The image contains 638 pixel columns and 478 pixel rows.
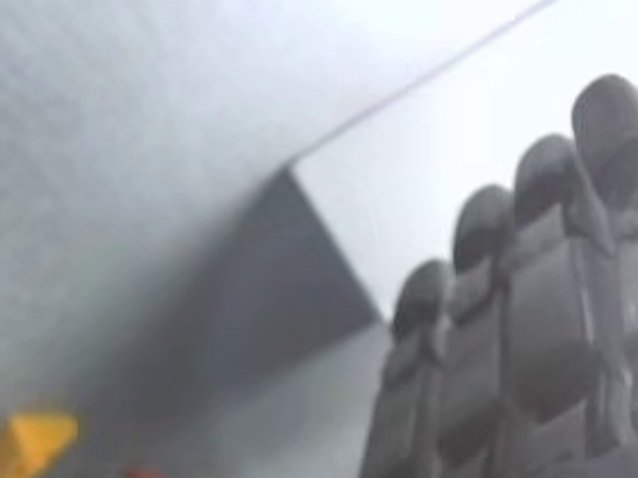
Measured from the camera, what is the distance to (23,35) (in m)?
0.21

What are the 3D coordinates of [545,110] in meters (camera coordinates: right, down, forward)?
(0.082, -0.047, 0.278)

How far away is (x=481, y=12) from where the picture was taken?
0.29 metres

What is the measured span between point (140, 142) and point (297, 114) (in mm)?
56

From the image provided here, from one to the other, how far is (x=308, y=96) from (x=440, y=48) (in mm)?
54

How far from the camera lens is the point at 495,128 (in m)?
0.28

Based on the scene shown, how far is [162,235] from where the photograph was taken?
29.7cm

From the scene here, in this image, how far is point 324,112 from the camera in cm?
28.6

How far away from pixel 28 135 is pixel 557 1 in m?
0.19

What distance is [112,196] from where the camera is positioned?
0.881ft

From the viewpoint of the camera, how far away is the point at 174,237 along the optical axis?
302mm

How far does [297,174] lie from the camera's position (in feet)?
0.97

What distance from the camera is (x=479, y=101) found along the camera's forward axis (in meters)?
0.29

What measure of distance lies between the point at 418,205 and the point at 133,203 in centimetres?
9.9

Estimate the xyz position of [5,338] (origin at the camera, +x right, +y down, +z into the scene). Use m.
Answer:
(-0.118, 0.039, 0.300)

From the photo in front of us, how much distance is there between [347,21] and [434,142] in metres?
0.05

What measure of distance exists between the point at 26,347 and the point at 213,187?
3.94 inches

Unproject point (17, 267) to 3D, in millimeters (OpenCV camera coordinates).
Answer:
(-102, 11, 274)
